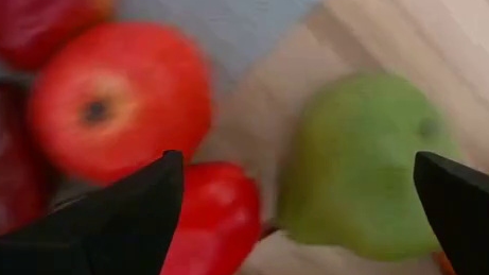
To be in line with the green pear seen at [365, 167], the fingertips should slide 1 inch to the right.
